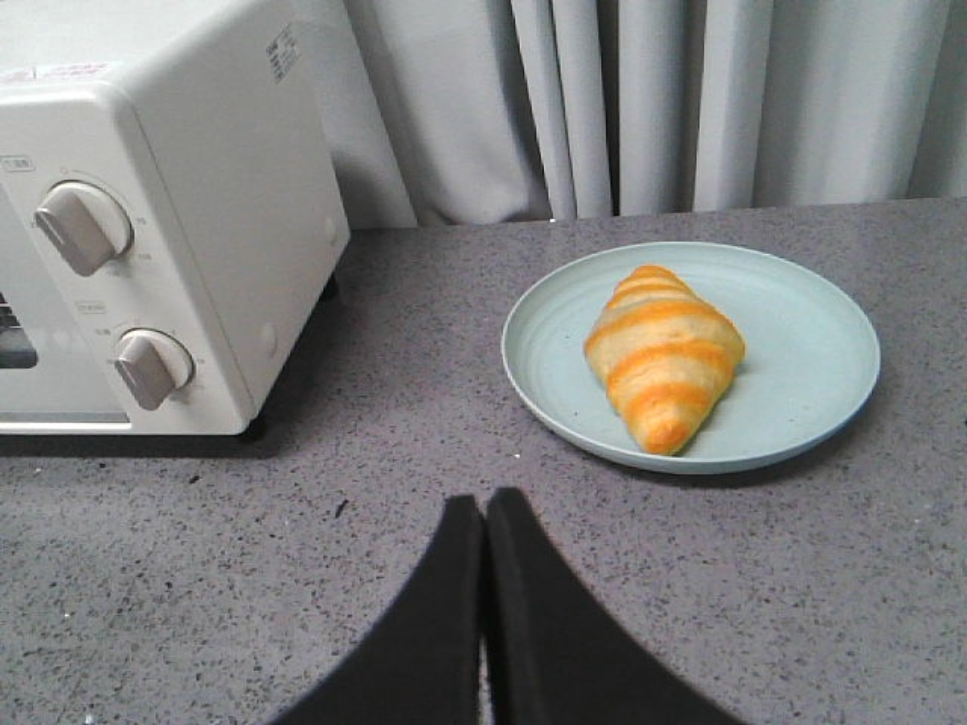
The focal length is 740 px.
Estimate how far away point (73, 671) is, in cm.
31.8
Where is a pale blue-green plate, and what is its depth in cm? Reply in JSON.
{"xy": [810, 366], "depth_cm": 40.9}
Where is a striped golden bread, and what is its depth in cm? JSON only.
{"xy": [662, 351], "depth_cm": 37.6}
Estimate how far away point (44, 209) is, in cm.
29.8
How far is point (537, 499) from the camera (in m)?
0.365
